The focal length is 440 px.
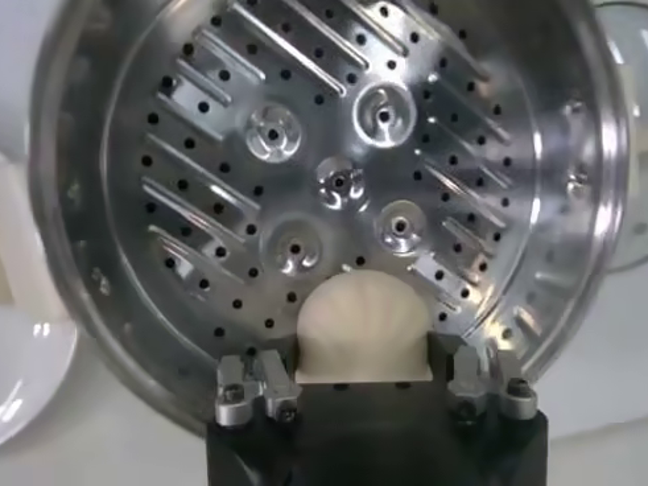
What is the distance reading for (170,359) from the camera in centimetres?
26.2

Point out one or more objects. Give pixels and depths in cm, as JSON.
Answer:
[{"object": "tray", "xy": [324, 172], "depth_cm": 28.2}]

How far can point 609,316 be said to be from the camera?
1.609ft

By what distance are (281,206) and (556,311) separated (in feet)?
0.593

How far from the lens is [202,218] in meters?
0.278

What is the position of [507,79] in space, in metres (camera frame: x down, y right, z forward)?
(-0.109, 0.123, 0.285)

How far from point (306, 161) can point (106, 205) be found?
122mm

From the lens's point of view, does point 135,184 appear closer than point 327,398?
No

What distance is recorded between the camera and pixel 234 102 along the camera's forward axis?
269 millimetres

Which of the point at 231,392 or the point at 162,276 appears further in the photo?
the point at 162,276

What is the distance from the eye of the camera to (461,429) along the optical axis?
5.37 inches

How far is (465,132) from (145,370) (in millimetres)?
241

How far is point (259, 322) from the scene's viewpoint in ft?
0.966

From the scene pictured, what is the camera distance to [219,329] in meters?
0.298

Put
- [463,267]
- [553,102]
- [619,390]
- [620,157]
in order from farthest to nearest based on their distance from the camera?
[619,390] > [463,267] > [553,102] > [620,157]

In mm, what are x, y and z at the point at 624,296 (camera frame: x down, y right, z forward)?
(63, 358, 490)

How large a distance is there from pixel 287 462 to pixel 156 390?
114 millimetres

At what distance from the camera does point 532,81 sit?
0.275m
